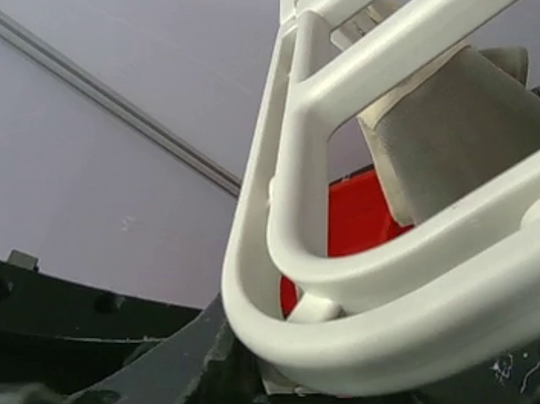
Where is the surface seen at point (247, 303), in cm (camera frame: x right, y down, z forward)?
(-0.4, 1.7, 10.1)

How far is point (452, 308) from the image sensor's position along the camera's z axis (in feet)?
0.26

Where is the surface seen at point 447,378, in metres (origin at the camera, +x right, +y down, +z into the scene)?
(0.025, 0.024, 0.081)

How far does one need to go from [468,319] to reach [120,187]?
1.04 m

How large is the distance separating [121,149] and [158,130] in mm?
78

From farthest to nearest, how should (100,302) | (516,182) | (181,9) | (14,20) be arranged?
(14,20) > (181,9) > (100,302) > (516,182)

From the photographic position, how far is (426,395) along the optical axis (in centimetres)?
7.5

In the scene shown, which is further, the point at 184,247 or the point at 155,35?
the point at 184,247

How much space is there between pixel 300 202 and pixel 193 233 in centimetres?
103.9

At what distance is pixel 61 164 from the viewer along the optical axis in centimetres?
102.6

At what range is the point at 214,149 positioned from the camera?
1158mm

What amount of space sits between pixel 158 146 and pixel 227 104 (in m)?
0.18

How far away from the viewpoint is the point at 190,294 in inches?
43.31

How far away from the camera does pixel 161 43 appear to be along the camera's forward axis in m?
0.96

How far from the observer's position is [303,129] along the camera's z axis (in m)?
0.14

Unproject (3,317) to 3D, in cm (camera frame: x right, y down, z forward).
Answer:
(-7.7, 3.4, 17.8)

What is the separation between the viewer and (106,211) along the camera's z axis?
41.32 inches

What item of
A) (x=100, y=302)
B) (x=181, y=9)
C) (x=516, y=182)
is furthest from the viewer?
(x=181, y=9)

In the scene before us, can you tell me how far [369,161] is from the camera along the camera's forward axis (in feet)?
3.55

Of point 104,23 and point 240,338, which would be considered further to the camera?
point 104,23

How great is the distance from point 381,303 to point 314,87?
8.1cm

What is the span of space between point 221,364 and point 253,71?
904 millimetres

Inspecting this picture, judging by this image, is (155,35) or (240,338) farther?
(155,35)
